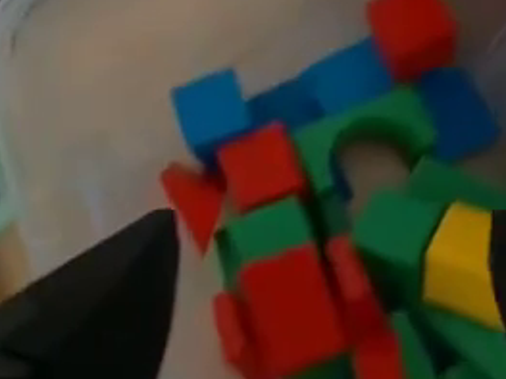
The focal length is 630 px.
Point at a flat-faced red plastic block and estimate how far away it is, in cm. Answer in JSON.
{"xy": [281, 281], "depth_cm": 23.7}
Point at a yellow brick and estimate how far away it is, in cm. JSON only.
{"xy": [456, 272], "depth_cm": 23.1}
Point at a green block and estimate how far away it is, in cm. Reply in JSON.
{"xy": [391, 118], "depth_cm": 27.8}
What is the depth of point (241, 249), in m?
0.250
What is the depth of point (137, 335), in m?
0.083
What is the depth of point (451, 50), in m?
0.276
